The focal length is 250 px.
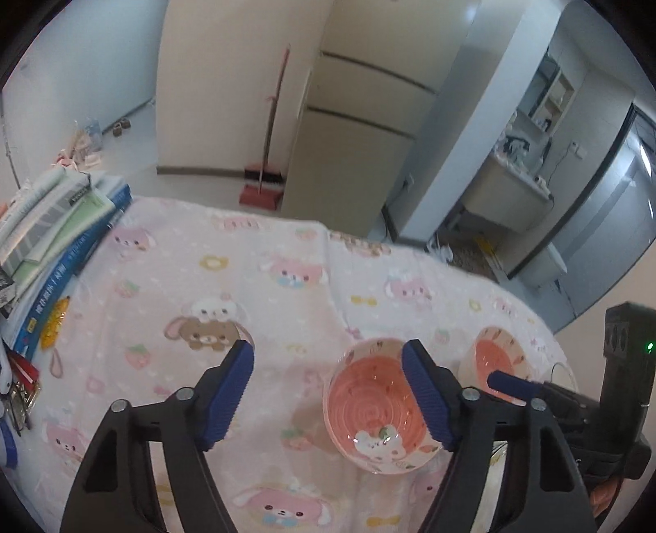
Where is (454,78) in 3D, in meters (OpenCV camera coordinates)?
(0.723, -1.130, 0.958)

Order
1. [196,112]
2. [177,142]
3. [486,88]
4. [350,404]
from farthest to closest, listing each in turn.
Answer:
[177,142], [196,112], [486,88], [350,404]

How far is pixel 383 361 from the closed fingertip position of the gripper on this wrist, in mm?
121

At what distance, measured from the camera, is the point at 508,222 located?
4.877ft

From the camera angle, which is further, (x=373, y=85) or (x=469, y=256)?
(x=469, y=256)

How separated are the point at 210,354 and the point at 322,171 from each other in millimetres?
1033

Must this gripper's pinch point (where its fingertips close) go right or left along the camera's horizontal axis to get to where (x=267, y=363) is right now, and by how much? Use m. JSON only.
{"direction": "left", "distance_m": 0.058}

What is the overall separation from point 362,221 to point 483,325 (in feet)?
3.540

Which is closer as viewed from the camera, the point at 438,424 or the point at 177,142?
the point at 438,424

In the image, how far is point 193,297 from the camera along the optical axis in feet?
0.804

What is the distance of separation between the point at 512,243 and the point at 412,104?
170.5cm

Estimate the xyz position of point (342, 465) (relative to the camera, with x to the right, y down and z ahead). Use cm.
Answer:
(1.3, 17.4, 18.4)

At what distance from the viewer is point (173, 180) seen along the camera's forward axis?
139.6 cm

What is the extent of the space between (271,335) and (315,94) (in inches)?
36.98

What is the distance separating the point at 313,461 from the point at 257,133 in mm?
1554

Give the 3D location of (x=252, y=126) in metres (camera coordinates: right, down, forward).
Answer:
(-0.440, -0.881, 1.243)

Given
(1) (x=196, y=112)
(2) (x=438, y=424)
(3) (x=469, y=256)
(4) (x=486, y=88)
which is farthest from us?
(3) (x=469, y=256)

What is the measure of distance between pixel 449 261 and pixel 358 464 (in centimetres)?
176.3

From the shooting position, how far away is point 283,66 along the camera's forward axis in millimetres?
844

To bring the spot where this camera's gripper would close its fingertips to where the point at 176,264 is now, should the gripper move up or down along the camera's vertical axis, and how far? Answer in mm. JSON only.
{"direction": "up", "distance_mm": 49}

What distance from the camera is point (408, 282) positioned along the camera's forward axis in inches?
14.01

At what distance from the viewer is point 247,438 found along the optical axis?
17.9 centimetres

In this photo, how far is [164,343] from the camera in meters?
0.205

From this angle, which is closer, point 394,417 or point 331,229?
point 394,417

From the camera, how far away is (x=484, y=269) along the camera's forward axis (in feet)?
5.893

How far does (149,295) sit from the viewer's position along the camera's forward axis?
0.744 ft

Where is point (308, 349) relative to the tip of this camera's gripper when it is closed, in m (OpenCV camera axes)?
(-0.020, 0.040, 0.120)
